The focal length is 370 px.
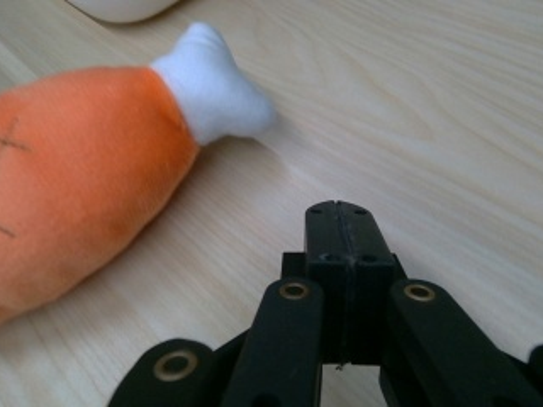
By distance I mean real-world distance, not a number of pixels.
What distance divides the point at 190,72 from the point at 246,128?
28mm

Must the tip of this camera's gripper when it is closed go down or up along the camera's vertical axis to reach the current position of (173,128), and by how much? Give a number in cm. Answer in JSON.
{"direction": "up", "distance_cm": 3.5}

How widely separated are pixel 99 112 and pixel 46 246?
0.045 metres

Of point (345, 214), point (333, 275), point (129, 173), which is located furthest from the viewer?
point (129, 173)

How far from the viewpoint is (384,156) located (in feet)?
0.505

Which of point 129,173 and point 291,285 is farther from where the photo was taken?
point 129,173

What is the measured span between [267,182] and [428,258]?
0.070 m

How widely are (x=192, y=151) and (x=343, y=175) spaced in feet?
0.201

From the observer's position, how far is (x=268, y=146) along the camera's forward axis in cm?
16.4

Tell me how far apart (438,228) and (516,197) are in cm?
3.5

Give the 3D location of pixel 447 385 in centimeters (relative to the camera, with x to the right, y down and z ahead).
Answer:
(2.3, 2.4, 4.7)

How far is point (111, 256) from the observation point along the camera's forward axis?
130mm

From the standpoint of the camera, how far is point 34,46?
0.219 m

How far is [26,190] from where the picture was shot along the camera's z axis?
110 mm

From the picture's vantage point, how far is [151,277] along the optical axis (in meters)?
0.141

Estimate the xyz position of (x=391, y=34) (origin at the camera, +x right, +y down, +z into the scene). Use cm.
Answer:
(6.3, -8.9, 19.0)

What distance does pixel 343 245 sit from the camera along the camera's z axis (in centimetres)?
8.2

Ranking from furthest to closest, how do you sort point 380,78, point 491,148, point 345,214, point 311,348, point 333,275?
1. point 380,78
2. point 491,148
3. point 345,214
4. point 333,275
5. point 311,348

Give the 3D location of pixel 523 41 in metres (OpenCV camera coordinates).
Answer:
(0.128, -0.082, 0.177)

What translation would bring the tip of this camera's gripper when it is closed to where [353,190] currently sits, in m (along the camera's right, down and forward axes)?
(0.017, -0.014, 0.037)

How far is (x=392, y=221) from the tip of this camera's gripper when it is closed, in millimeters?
41

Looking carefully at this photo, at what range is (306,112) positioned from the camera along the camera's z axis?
0.171m

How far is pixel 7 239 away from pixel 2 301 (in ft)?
0.063

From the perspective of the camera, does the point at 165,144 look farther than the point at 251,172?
No

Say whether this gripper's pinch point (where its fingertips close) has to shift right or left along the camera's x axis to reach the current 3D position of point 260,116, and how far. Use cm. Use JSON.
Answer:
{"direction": "left", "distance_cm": 2.1}

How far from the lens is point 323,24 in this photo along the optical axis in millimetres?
200

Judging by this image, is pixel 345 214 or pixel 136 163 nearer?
pixel 345 214
